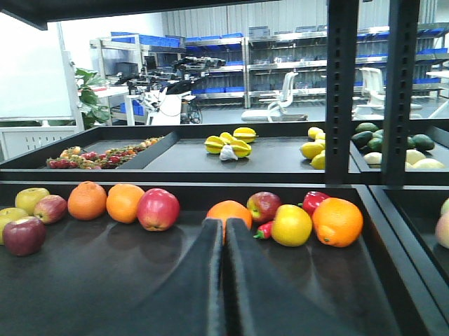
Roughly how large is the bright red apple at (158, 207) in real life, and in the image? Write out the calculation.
Actual size ≈ 9.2 cm
Opposite edges: (158, 188), (158, 230)
Size in pixels = 230 - 188 = 42 px
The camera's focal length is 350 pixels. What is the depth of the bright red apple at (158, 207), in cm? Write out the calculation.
Depth = focal length * actual size / size in pixels = 350 * 9.2 / 42 = 76.7 cm
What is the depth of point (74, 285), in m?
0.61
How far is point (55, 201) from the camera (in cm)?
84.7
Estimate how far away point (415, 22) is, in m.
0.70
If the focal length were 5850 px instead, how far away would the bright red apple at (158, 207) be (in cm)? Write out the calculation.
Depth = focal length * actual size / size in pixels = 5850 * 9.2 / 42 = 1281.4 cm
